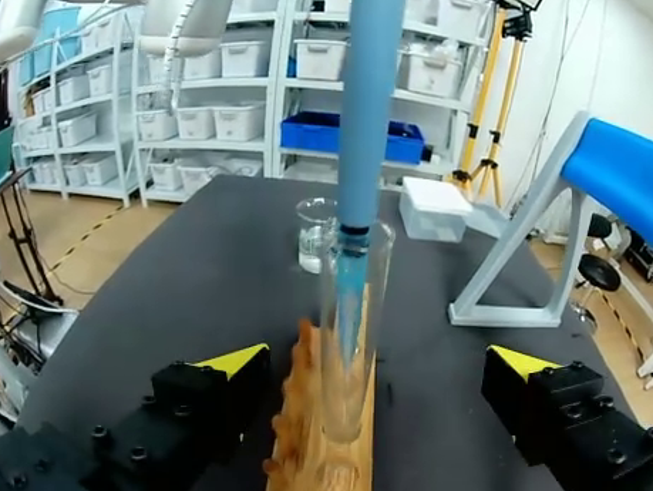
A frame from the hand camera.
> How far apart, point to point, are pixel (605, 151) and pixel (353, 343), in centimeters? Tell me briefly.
approx 24.8 centimetres
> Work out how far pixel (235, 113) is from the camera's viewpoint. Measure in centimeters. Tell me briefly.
The camera is 169.4 centimetres from pixel (235, 113).
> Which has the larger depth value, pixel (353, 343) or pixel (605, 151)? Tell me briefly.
Probably pixel (605, 151).
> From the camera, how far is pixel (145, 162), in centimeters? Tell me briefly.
Estimated at 217.5 centimetres.
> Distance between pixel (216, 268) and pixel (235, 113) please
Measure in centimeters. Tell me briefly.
The distance is about 160.8 centimetres.
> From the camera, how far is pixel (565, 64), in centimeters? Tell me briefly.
Its depth is about 151.3 centimetres.
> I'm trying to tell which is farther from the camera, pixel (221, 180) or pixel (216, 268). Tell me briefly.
Pixel (221, 180), I'd say.
